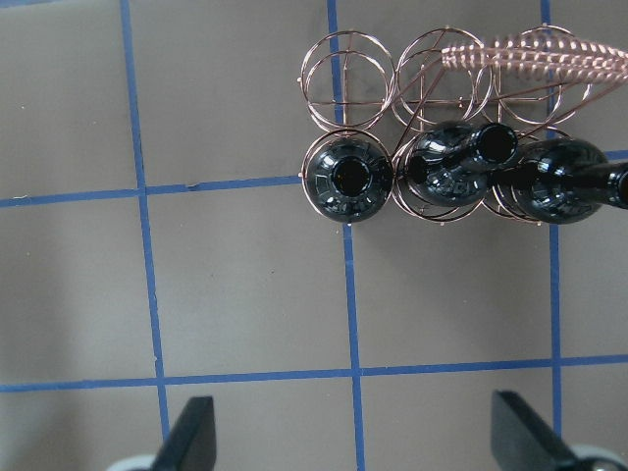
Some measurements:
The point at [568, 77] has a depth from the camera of 21 centimeters.
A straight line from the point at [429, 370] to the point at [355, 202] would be 29 centimeters long.
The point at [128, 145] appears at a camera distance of 54 centimeters.
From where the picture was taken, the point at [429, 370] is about 55 centimeters away.
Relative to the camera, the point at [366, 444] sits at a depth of 56 centimeters.
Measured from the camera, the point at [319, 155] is 38 centimeters away.
